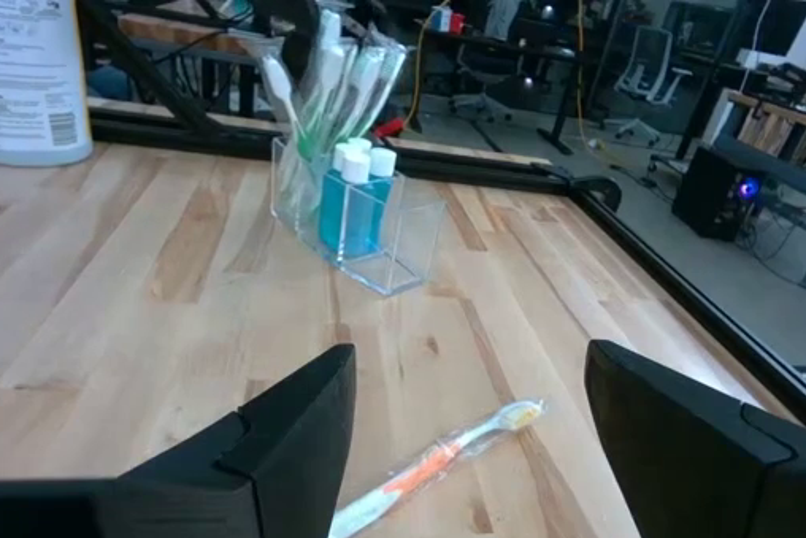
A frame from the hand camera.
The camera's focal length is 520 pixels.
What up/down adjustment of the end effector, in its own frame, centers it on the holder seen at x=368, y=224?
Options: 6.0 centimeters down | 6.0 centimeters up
6.0 centimeters down
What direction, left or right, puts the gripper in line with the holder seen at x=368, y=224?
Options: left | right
left
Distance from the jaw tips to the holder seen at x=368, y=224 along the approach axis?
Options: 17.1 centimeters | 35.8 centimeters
35.8 centimeters
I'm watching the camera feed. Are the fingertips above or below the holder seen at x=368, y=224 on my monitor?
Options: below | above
below
